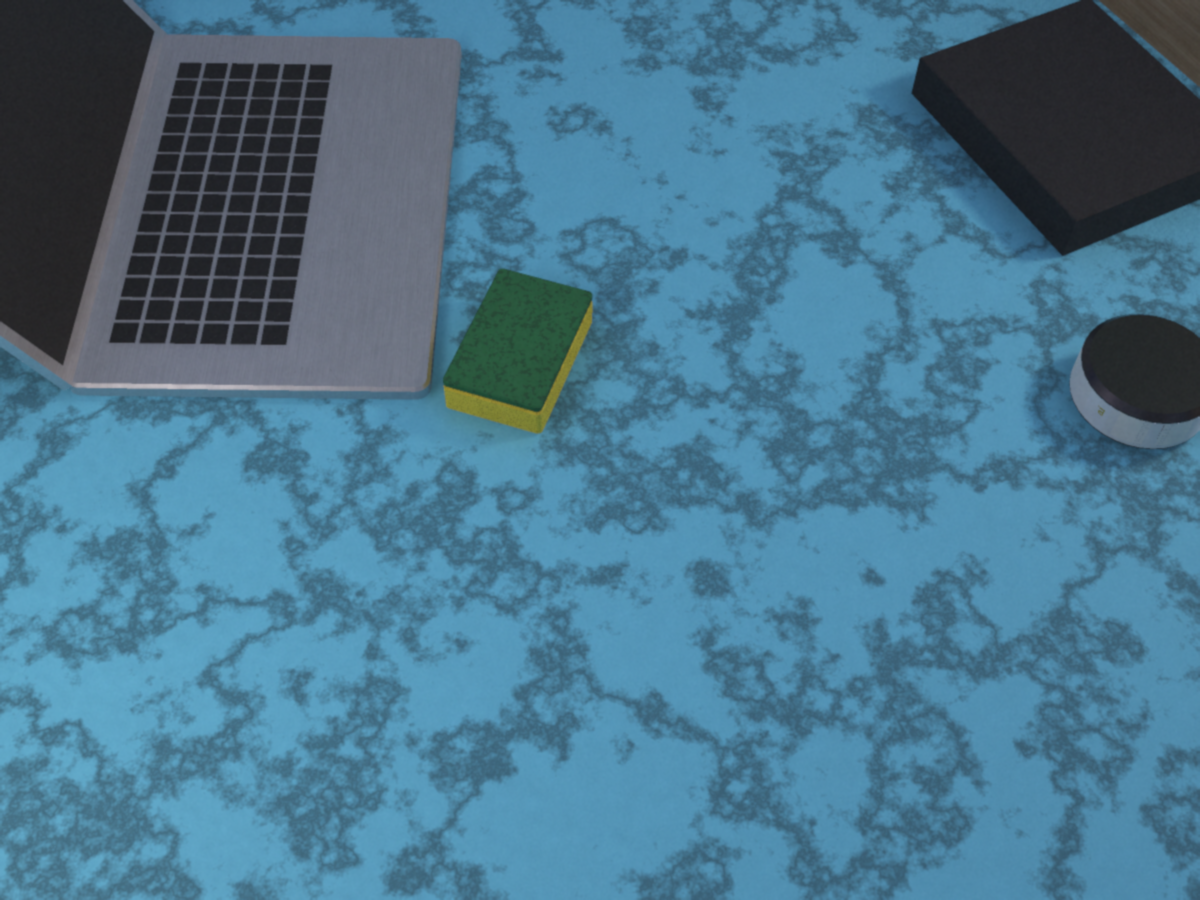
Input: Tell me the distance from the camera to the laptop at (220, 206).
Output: Its depth is about 101cm.
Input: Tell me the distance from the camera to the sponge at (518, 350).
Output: Its depth is about 92cm.
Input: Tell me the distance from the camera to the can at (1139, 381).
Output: Its depth is about 90cm.
